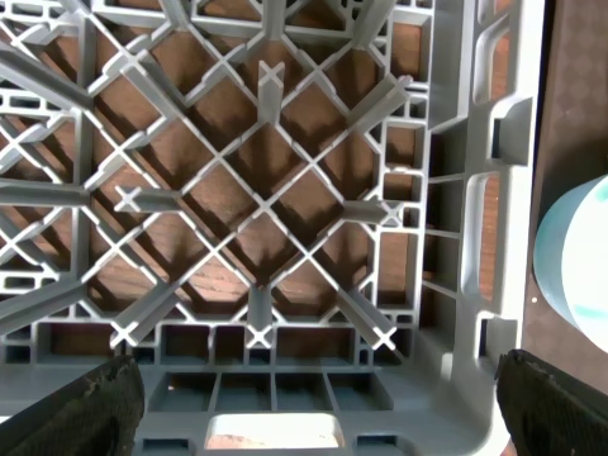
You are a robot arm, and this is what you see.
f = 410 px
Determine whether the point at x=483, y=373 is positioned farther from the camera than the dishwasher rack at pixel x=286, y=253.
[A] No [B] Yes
A
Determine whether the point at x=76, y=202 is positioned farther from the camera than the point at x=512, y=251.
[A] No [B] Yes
B
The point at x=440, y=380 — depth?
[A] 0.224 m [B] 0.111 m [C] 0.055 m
A
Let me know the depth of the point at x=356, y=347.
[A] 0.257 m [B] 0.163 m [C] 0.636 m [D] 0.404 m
A
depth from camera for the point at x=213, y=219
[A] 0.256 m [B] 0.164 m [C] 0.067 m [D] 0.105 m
A
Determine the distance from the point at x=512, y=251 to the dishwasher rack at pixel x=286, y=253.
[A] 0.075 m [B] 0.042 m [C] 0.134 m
C
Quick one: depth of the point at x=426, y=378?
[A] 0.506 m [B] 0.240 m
B
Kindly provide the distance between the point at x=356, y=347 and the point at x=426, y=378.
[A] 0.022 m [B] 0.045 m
B
